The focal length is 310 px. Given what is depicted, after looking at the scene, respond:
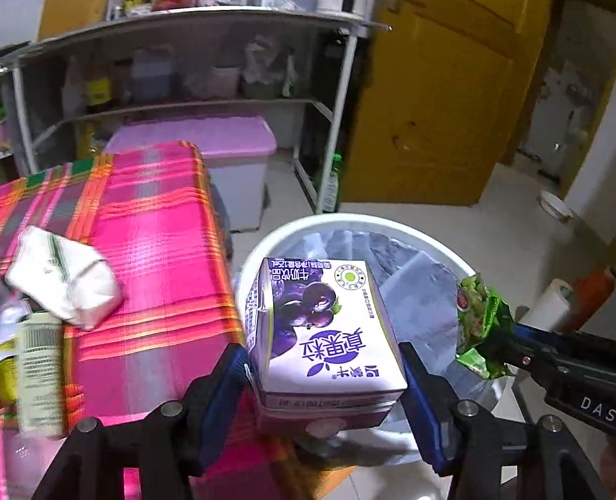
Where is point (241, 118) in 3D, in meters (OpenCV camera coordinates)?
(-0.240, -0.476, 1.008)

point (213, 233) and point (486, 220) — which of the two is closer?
point (213, 233)

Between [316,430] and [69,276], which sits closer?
[316,430]

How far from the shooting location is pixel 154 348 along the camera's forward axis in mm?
153

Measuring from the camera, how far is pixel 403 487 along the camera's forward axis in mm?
481

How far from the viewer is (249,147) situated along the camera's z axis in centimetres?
82.0

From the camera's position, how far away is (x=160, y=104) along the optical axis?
909 mm

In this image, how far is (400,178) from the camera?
123.4 centimetres

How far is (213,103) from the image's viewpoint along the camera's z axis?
0.962 m

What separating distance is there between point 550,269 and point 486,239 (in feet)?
1.352

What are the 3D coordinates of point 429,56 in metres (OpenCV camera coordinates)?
(0.433, -0.721, 0.889)

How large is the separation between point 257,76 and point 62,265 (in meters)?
1.034

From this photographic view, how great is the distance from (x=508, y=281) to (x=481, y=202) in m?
0.654

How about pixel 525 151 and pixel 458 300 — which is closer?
pixel 458 300

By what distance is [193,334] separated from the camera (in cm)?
16.5

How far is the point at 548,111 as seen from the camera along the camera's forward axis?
2.036 metres

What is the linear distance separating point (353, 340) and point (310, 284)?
0.105ft

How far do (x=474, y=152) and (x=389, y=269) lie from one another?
1219 millimetres

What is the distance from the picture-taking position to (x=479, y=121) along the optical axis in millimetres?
1121

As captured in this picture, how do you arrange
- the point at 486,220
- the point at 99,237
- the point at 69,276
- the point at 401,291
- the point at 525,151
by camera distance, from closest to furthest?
1. the point at 69,276
2. the point at 99,237
3. the point at 401,291
4. the point at 486,220
5. the point at 525,151

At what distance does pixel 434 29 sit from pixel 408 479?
1.358 metres

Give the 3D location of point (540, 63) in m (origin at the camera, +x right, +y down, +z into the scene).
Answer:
(1.890, -1.611, 1.610)

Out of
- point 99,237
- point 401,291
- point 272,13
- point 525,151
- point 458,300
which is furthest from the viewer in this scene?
point 525,151
